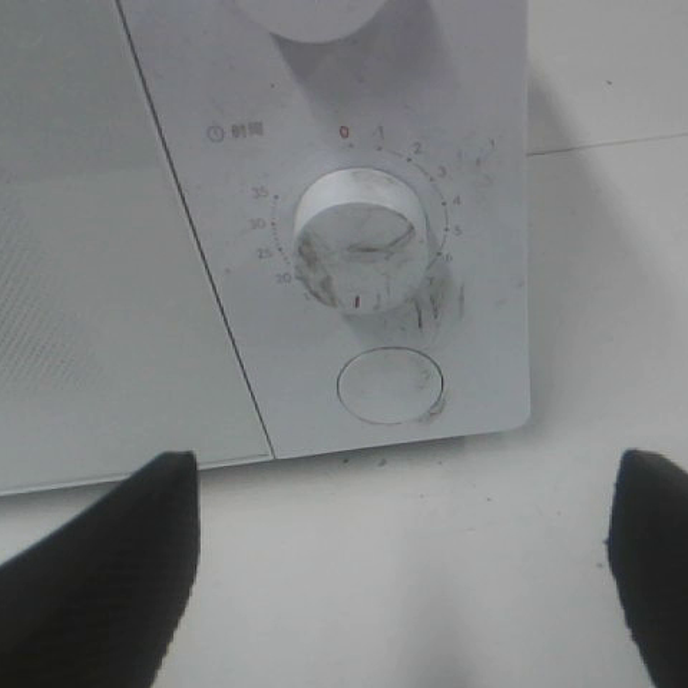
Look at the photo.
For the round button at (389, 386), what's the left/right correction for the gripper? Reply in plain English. The TCP must translate sideways to align with the round button at (389, 386), by 0.4 cm left.
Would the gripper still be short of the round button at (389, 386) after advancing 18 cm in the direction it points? No
